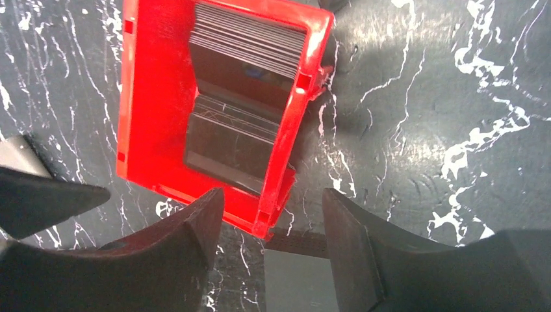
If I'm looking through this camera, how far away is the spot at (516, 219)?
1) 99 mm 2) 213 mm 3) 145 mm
2)
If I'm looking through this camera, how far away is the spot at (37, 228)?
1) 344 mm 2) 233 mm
2)
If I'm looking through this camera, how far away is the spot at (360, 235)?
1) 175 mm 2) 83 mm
2)
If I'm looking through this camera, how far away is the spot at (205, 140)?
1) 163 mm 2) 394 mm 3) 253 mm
3)
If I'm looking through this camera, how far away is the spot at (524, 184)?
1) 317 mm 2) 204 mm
2)
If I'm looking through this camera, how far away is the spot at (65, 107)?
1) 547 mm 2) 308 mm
2)
